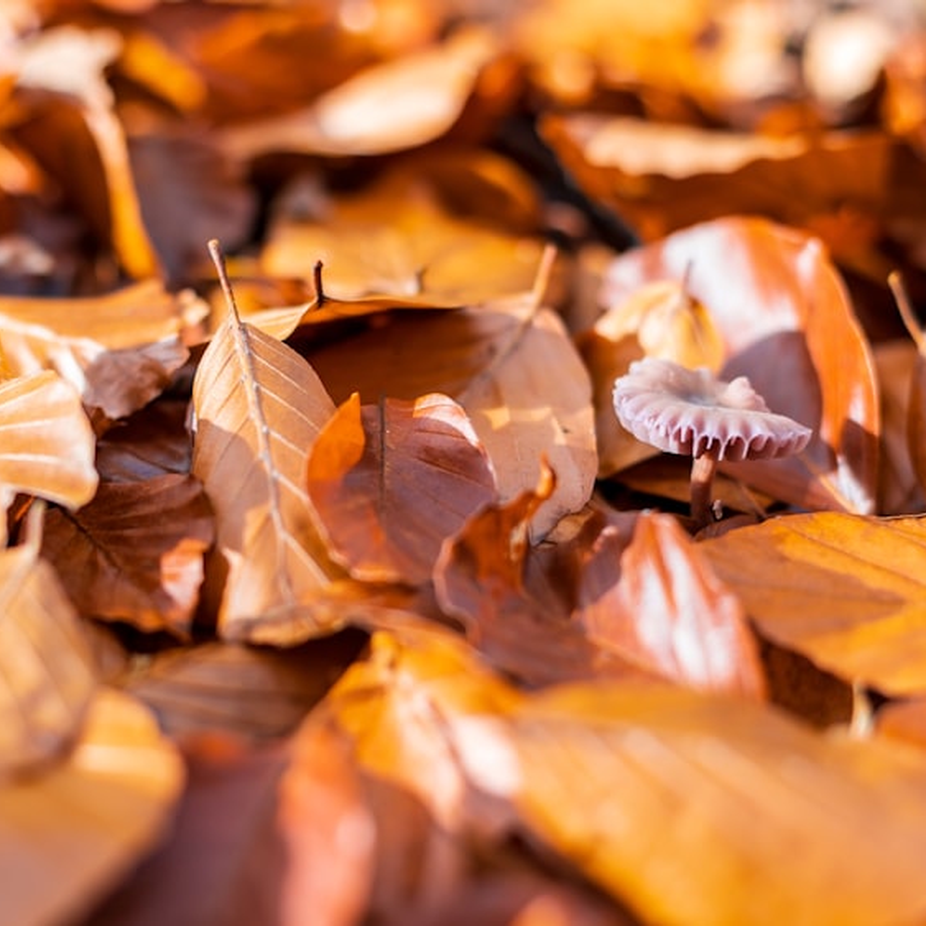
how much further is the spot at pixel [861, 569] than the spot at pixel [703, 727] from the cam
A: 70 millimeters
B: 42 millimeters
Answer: B
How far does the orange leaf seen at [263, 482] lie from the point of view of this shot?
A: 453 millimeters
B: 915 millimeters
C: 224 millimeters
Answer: C
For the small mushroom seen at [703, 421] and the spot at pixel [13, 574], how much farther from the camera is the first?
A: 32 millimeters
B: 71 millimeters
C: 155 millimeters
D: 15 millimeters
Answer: A
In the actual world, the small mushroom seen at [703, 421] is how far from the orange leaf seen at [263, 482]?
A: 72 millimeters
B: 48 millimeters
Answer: A
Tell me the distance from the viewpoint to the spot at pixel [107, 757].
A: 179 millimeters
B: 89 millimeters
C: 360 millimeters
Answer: A
